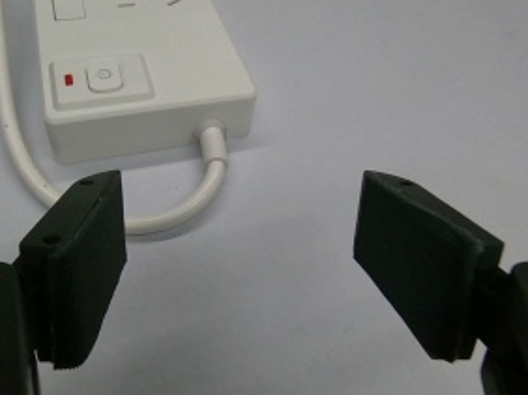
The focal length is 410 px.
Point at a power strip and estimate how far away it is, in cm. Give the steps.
Location: (145, 77)
Edges: (42, 68), (235, 49)
Span in pixels = sqrt((235 - 42)**2 + (68 - 49)**2) = 194 px
Physical span ~ 8.3 cm
Depth = focal length * physical span / span in pixels = 410 * 8.3 / 194 = 17.5 cm
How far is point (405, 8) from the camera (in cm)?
26.3
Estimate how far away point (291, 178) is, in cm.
17.6
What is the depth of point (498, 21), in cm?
26.6
